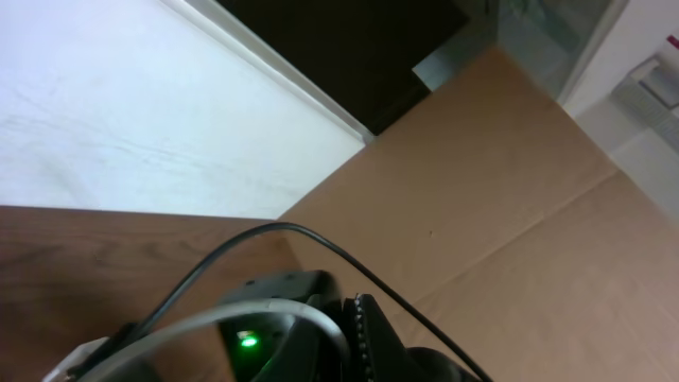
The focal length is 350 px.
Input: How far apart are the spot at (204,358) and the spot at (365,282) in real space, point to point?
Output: My estimate is 0.467 m.
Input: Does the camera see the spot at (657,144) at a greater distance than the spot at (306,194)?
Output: yes
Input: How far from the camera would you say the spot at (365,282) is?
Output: I'd estimate 0.921 m.
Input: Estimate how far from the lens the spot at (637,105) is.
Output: That's 2.799 m.
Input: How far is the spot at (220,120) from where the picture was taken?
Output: It's roughly 0.550 m from the lens.
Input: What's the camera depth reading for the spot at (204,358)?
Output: It's roughly 0.553 m from the lens.
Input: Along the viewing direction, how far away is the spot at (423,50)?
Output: Looks like 0.984 m.
